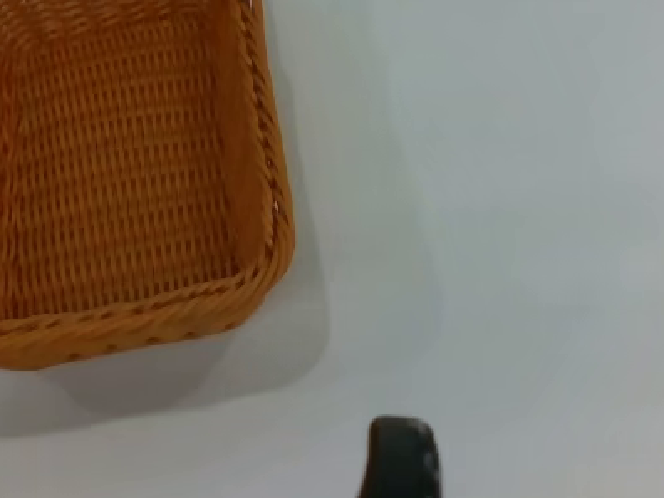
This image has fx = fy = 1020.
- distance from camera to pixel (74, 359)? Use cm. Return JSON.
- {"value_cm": 52.0}
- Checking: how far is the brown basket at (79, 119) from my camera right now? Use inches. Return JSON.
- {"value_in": 24.7}
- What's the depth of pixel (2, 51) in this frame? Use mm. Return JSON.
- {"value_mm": 656}
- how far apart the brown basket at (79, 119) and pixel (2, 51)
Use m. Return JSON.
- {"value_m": 0.081}
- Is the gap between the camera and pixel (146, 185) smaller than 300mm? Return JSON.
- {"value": false}
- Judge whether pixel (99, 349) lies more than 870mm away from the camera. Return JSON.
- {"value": false}
